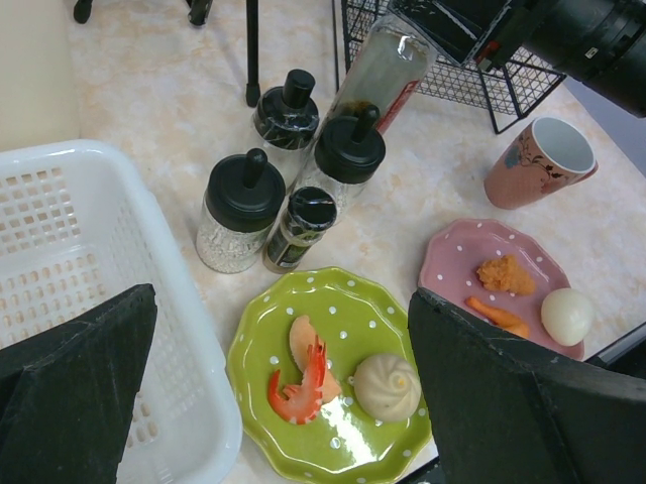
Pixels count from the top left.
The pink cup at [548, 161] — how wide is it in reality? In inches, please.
3.0
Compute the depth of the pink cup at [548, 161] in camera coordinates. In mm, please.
464
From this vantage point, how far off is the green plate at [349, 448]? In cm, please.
36.9
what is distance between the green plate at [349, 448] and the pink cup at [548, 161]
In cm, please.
36.1
